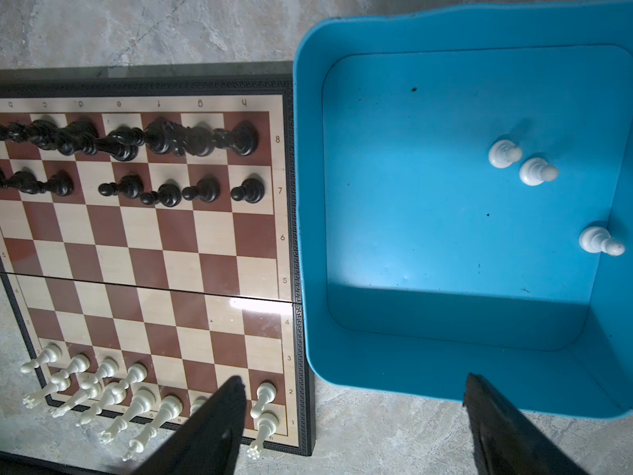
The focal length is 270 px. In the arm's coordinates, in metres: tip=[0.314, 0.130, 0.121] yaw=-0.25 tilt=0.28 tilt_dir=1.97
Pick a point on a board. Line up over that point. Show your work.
Board: at (171, 289)
Spot straight below the gripper: (375, 270)
Offset right in the image: about -0.164 m
Offset up in the image: about -0.021 m
Image right, in the arm's axes = (cos(yaw), sin(yaw)) = (cos(-0.25), sin(-0.25)) = (0.969, -0.247)
Image up, in the arm's axes = (-sin(yaw), cos(yaw)) = (0.247, 0.969)
Move = offset right * image right + offset up * image up = -0.164 * (0.969, -0.247) + (-0.021) * (0.247, 0.969) = (-0.164, 0.020) m
New position = tip + move = (0.314, 0.130) + (-0.164, 0.020) = (0.150, 0.150) m
Distance to move = sqrt((-0.164)^2 + 0.020^2) = 0.165 m
Lined up already (within 0.02 m)? 0.165 >= 0.02, so no
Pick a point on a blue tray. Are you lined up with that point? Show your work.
Blue tray: at (451, 279)
Spot straight below the gripper: (375, 270)
Offset right in the image: about 0.054 m
Offset up in the image: about -0.004 m
Image right, in the arm's axes = (cos(yaw), sin(yaw)) = (cos(-0.25), sin(-0.25)) = (0.969, -0.247)
Image up, in the arm's axes = (-sin(yaw), cos(yaw)) = (0.247, 0.969)
Move = offset right * image right + offset up * image up = 0.054 * (0.969, -0.247) + (-0.004) * (0.247, 0.969) = (0.051, -0.017) m
New position = tip + move = (0.314, 0.130) + (0.051, -0.017) = (0.365, 0.113) m
Distance to move = sqrt(0.051^2 + (-0.017)^2) = 0.054 m
Lined up (within 0.02 m)? 0.054 >= 0.02, so no
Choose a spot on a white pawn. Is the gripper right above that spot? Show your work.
White pawn: at (597, 242)
Spot straight below the gripper: (375, 270)
Offset right in the image: about 0.134 m
Offset up in the image: about 0.029 m
Image right, in the arm's axes = (cos(yaw), sin(yaw)) = (cos(-0.25), sin(-0.25)) = (0.969, -0.247)
Image up, in the arm's axes = (-sin(yaw), cos(yaw)) = (0.247, 0.969)
Move = offset right * image right + offset up * image up = 0.134 * (0.969, -0.247) + 0.029 * (0.247, 0.969) = (0.137, -0.005) m
New position = tip + move = (0.314, 0.130) + (0.137, -0.005) = (0.451, 0.125) m
Distance to move = sqrt(0.137^2 + (-0.005)^2) = 0.137 m
Lined up (within 0.02 m)? 0.137 >= 0.02, so no
